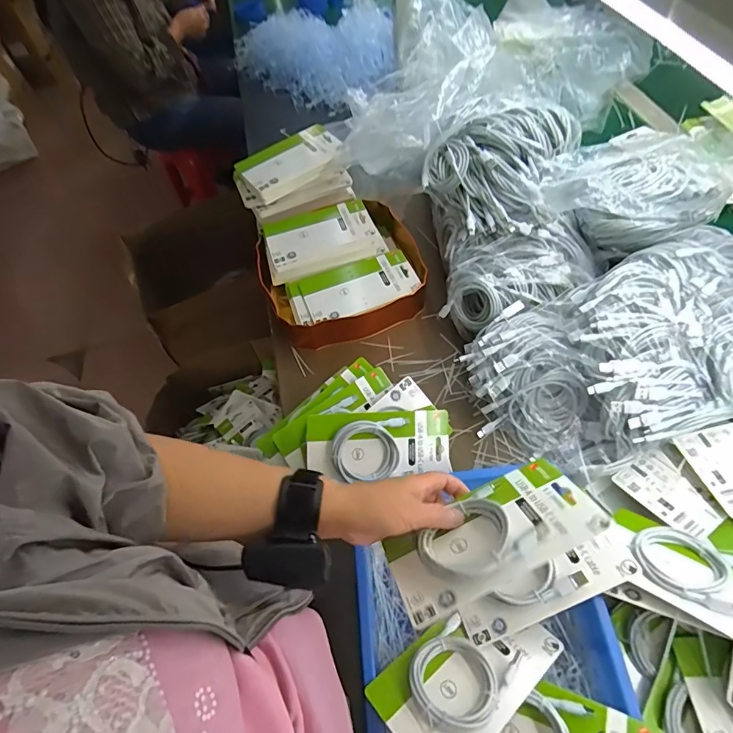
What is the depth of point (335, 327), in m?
0.726
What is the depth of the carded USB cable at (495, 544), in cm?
38.3
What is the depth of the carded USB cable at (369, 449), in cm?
54.9
